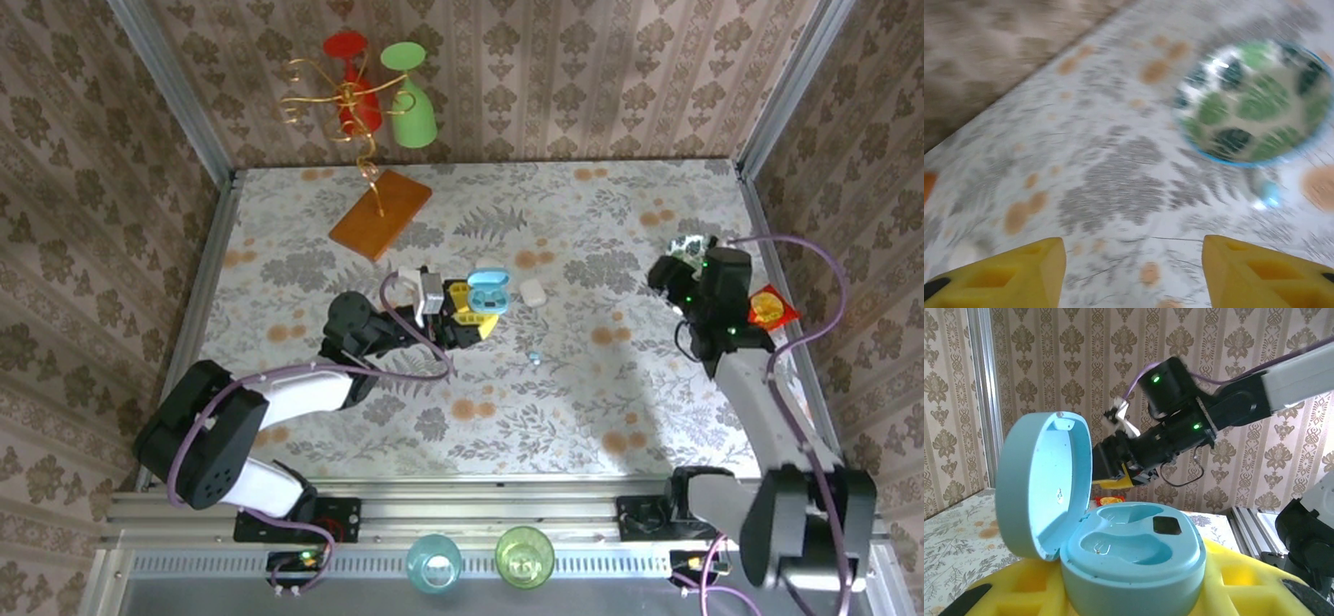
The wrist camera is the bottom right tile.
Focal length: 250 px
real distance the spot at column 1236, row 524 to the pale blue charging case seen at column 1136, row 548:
63 centimeters
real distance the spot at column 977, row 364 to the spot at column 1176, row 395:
63 centimeters
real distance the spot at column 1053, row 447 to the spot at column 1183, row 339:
63 centimeters
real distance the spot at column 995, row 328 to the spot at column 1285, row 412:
81 centimeters
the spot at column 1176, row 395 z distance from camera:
34 centimeters
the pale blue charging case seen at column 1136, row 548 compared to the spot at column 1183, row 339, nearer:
the pale blue charging case seen at column 1136, row 548
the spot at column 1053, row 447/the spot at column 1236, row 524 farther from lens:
the spot at column 1236, row 524
